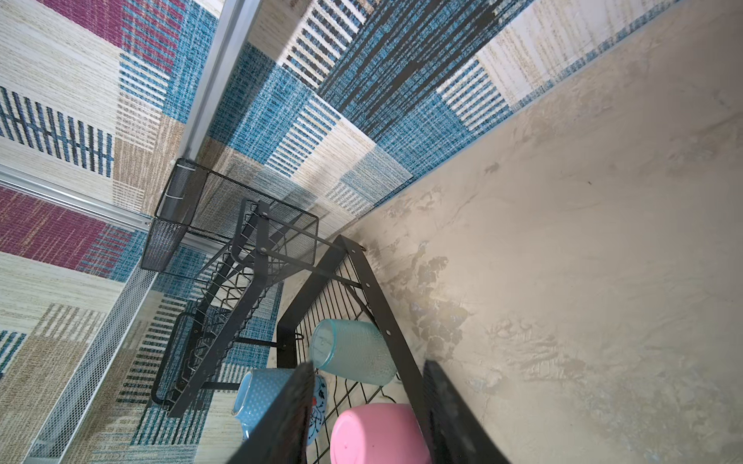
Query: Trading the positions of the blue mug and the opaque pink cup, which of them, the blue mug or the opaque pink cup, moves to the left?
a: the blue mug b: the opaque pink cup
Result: b
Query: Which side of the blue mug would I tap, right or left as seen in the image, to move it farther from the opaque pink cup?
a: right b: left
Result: a
